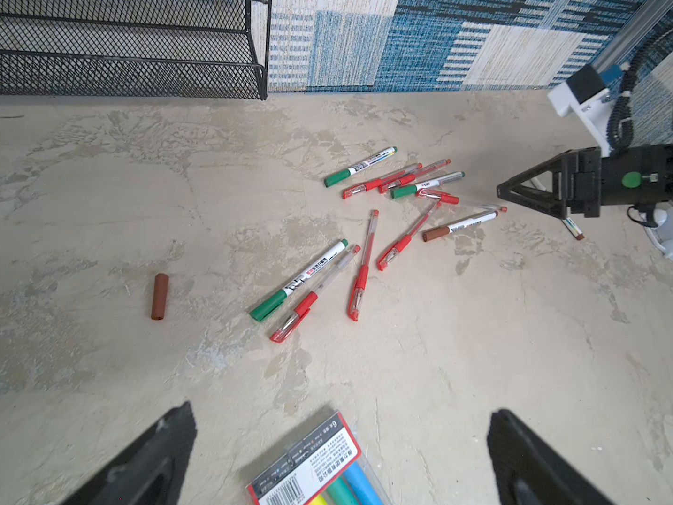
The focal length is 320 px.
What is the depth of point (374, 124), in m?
0.524
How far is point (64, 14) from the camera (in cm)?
35.7
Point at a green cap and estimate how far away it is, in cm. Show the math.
Location: (259, 313)
Edge pixels: (254, 318), (285, 293)
Size in the image = √((285 − 254)² + (318 − 293)²) = 40 px
Real size ≈ 4.0 cm
Distance = focal length × real size / size in the image = 320 × 4.0 / 40 = 32.0 cm
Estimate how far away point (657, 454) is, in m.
0.363
